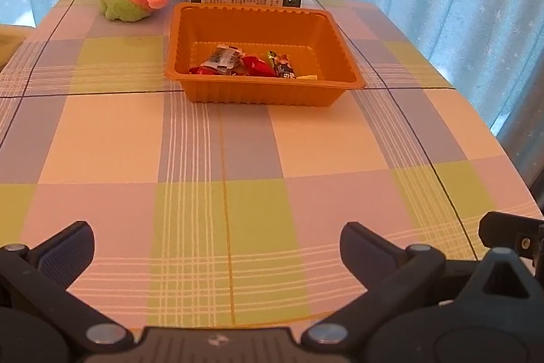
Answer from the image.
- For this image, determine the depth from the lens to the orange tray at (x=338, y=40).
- roughly 56.5 cm
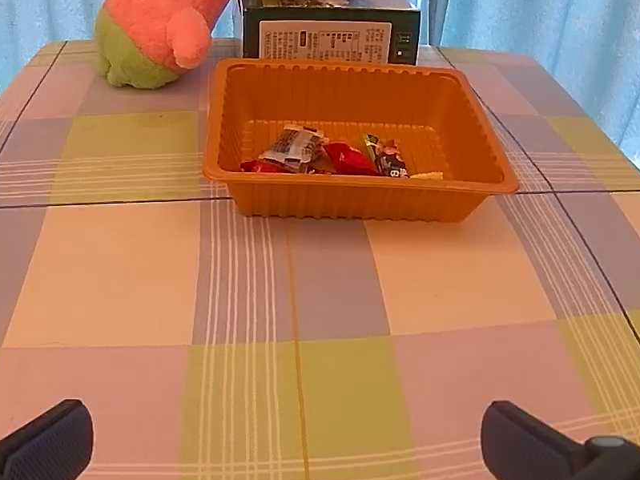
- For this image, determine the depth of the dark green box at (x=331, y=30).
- roughly 63.7 cm
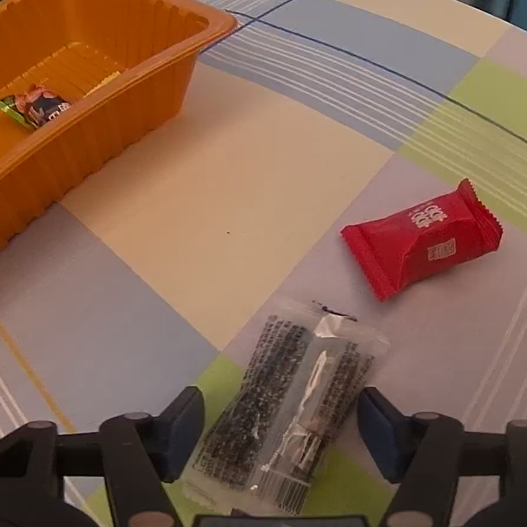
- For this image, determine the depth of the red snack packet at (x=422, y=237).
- roughly 17.3 cm
